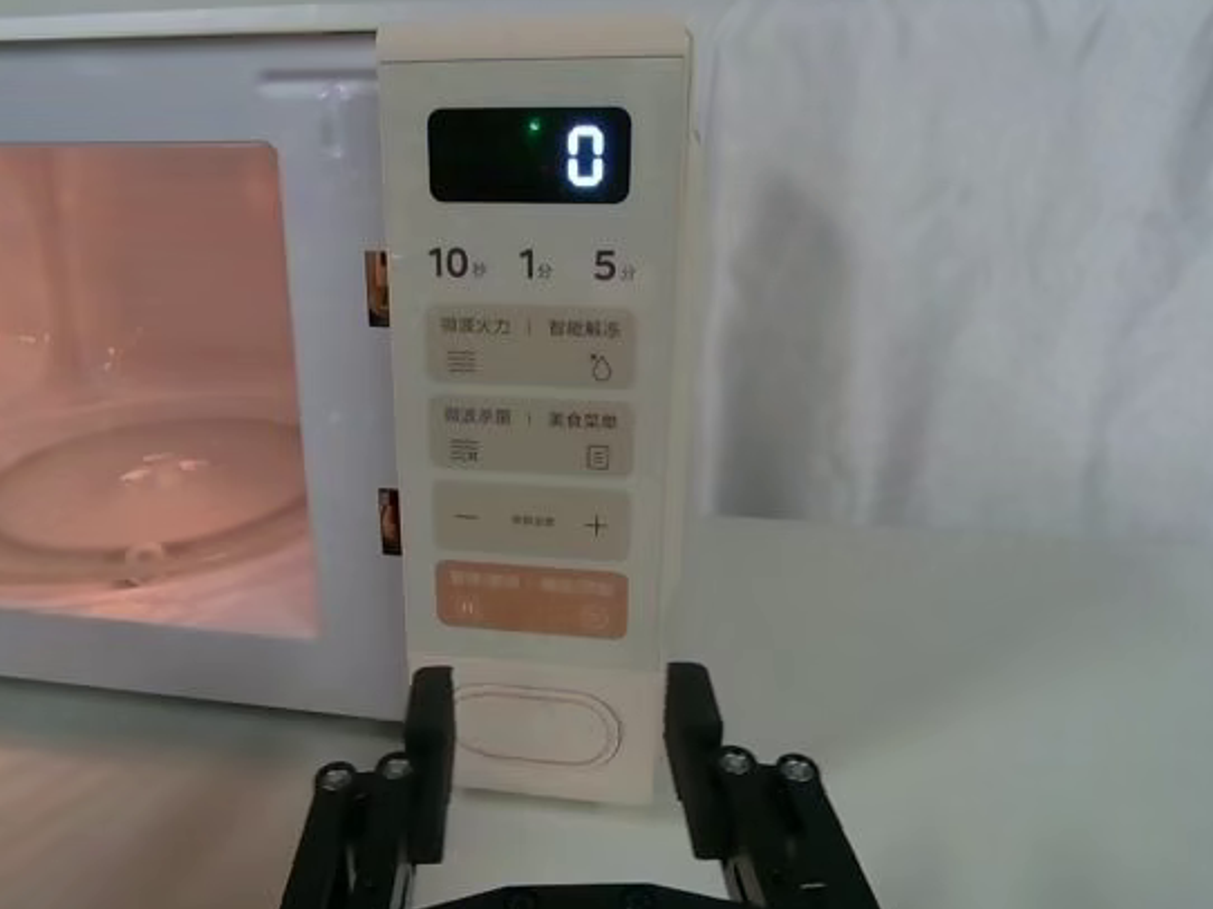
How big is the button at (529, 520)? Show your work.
Actual size ≈ 5.7 cm
Opposite edges: (435, 515), (628, 526)
Size in pixels = √((628 − 435)² + (526 − 515)²) = 193 px
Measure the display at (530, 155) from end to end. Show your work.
Actual size ≈ 5.2 cm
Opposite edges: (430, 155), (629, 155)
Size in pixels = 629 − 430 = 199 px
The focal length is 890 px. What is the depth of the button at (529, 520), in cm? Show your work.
Distance = focal length × actual size / size in pixels = 890 × 5.7 / 193 = 26.3 cm
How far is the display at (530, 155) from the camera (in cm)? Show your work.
Distance = focal length × actual size / size in pixels = 890 × 5.2 / 199 = 23.3 cm
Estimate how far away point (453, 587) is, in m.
0.271
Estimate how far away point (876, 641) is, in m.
0.402
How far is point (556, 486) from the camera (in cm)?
25.5
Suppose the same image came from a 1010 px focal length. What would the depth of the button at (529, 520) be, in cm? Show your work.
Distance = focal length × actual size / size in pixels = 1010 × 5.7 / 193 = 29.8 cm
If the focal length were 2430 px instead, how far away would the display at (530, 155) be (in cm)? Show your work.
Distance = focal length × actual size / size in pixels = 2430 × 5.2 / 199 = 63.5 cm
